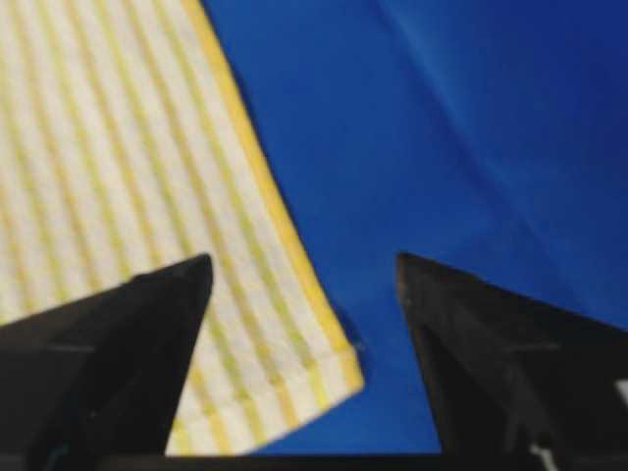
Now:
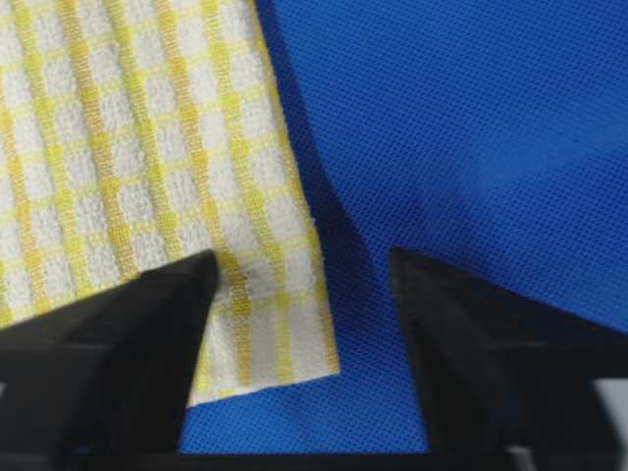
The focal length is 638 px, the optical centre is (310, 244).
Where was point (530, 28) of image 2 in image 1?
hidden
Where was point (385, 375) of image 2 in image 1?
out of view
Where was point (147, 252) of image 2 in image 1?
out of view
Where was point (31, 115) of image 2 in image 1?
out of view
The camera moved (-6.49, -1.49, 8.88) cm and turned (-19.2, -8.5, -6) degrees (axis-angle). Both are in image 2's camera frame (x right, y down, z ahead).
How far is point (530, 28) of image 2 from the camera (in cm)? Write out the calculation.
In image 1: hidden, so can't triangulate
Depth ≈ 16.0 cm
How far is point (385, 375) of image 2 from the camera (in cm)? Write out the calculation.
In image 1: out of view, so can't triangulate
Depth ≈ 16.2 cm
